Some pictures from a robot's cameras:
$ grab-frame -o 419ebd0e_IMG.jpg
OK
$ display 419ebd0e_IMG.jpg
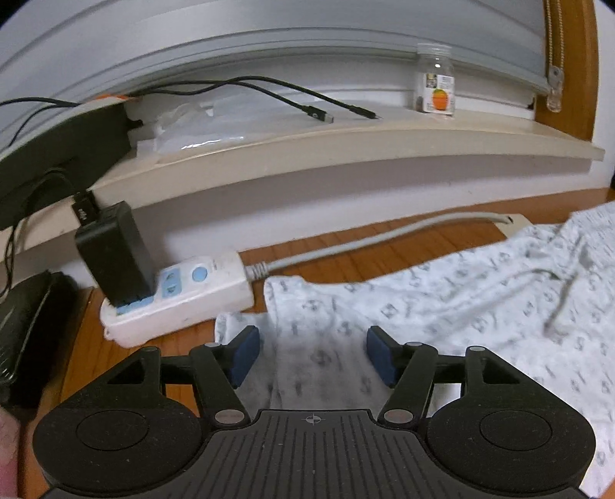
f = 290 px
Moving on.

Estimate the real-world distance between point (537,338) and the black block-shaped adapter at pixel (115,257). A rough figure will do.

About 29 centimeters.

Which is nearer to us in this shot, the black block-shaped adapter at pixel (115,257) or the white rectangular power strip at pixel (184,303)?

The black block-shaped adapter.

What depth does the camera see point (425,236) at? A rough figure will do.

About 27 centimeters.

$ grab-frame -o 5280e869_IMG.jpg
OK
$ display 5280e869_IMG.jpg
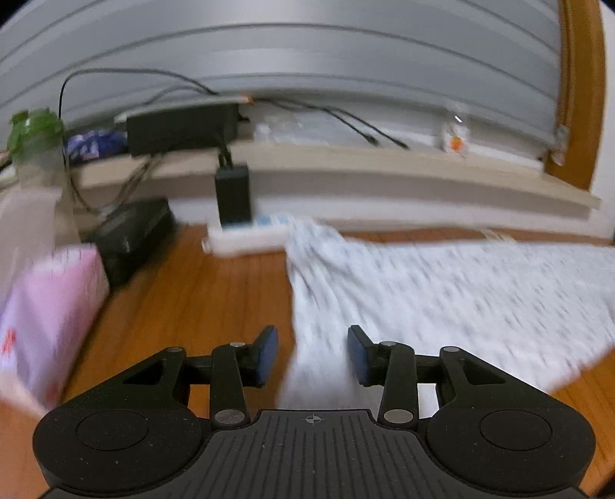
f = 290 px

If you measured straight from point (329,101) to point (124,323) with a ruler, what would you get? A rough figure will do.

About 39 centimeters.

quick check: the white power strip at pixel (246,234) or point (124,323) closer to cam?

Point (124,323).

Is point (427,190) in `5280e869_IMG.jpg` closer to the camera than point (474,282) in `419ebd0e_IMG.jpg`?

No.

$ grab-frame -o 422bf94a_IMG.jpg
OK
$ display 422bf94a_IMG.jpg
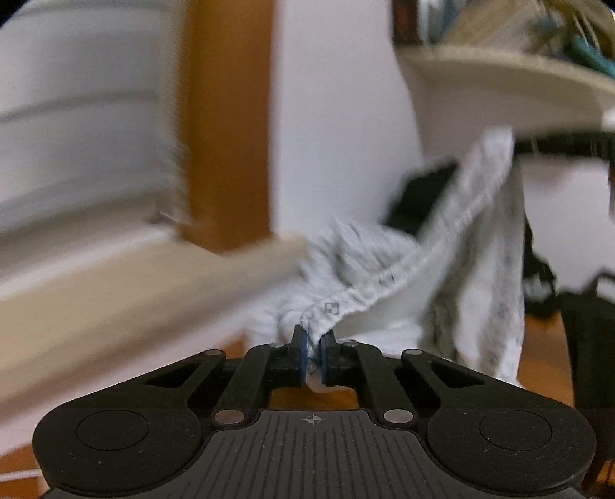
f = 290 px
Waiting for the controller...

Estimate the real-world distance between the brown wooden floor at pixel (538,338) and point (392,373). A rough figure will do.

About 44 centimeters.

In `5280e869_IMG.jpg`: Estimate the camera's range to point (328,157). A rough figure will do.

About 32 centimeters.

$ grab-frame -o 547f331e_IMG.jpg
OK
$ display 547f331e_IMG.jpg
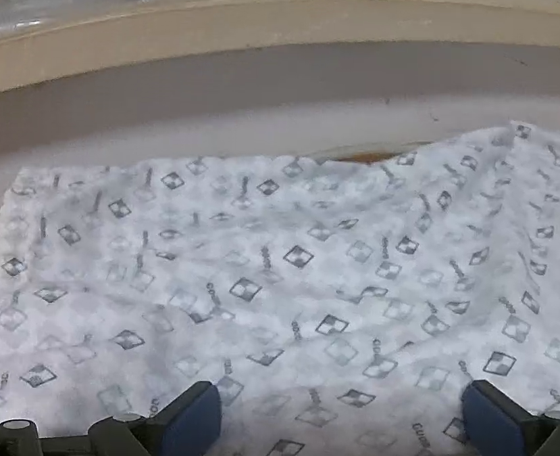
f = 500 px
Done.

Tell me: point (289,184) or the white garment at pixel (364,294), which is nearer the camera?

The white garment at pixel (364,294).

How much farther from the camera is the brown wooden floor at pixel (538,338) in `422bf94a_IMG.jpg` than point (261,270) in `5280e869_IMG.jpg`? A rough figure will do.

5 centimeters.

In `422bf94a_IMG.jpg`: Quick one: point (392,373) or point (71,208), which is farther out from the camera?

Point (71,208).

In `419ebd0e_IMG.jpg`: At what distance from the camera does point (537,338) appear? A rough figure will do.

About 15 centimeters.

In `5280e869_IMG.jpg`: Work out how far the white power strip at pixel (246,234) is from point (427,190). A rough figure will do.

About 28 centimeters.

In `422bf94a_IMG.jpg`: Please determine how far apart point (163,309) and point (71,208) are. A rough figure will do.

About 13 centimeters.

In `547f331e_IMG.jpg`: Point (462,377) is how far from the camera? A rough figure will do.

About 15 centimeters.

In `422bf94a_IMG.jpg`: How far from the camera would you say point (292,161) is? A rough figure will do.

About 34 centimeters.

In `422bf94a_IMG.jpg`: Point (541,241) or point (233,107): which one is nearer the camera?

Point (233,107).

